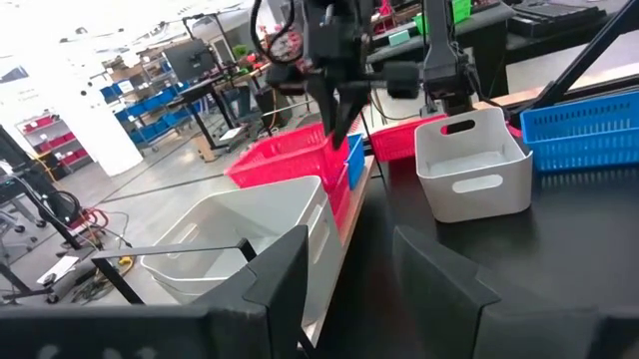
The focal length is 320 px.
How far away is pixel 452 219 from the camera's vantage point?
1.459 feet

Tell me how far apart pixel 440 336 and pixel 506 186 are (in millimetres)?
383

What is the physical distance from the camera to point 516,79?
96.0 centimetres

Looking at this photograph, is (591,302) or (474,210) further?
(474,210)

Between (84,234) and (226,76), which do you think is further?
(226,76)

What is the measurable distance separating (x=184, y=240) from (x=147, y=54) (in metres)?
5.08

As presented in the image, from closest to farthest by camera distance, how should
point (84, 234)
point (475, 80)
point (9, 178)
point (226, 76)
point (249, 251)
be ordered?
point (249, 251), point (475, 80), point (9, 178), point (84, 234), point (226, 76)

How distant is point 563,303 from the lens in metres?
0.30

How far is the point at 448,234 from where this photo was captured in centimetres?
43.2

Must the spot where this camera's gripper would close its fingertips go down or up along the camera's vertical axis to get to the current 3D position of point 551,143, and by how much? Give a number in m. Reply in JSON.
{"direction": "up", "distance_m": 0.072}

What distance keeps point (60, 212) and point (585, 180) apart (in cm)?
400.2

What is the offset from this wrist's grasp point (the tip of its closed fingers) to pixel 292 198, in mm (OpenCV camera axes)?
(-47, 1, 290)

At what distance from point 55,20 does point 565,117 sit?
17.912ft

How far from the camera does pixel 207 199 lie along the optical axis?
446 millimetres

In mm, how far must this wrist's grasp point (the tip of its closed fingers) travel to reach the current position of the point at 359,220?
430

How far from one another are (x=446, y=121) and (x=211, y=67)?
4.01m

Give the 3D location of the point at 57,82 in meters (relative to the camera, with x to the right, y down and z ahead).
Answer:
(-3.504, -1.325, 4.228)

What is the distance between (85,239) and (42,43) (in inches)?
106.17

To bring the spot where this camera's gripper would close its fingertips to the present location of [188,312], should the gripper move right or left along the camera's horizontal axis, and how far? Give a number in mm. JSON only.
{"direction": "left", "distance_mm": 25}

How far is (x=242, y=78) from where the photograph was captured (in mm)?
4118

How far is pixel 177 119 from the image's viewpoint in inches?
193.60

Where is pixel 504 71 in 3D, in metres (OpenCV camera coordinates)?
(0.537, -0.327, 0.943)

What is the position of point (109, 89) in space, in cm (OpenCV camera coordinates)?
(-300.3, -131.4, 451.4)

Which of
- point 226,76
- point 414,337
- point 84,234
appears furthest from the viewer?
point 226,76

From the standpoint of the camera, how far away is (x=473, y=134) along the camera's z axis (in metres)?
0.56

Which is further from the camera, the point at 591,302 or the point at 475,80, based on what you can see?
the point at 475,80

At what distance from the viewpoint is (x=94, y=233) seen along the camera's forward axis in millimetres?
3343
